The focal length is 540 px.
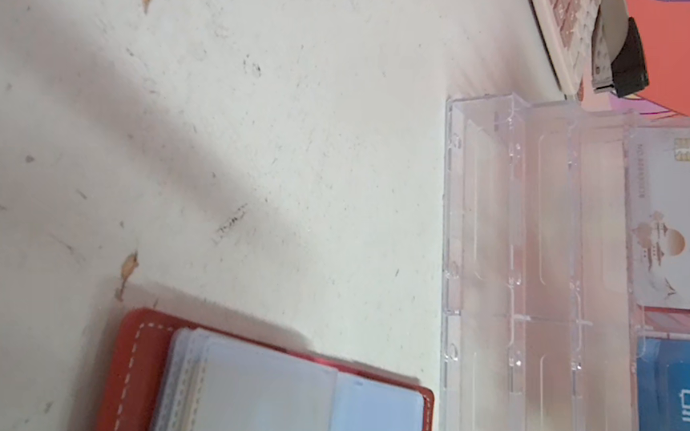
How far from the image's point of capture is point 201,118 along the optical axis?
0.457 feet

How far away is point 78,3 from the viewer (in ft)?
0.364

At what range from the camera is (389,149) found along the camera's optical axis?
0.225 metres

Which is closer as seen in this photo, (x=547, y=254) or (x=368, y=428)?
(x=368, y=428)

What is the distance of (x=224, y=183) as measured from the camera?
0.145 m

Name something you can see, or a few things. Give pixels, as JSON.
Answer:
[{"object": "clear stand", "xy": [514, 236]}]

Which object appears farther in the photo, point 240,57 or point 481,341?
point 481,341

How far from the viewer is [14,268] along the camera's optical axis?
9.8 cm

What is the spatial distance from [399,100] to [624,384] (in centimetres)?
17.5

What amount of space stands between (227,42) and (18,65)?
61 mm

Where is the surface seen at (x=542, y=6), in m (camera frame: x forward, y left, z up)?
(0.412, -0.143, 0.145)

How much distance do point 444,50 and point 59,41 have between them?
0.209 meters

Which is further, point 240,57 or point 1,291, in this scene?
point 240,57

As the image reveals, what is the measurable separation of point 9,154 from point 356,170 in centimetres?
12.5

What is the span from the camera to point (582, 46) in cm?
48.1

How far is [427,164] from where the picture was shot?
25.5cm

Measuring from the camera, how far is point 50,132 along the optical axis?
0.104m

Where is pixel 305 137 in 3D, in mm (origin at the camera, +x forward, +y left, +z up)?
(177, 14, 24)
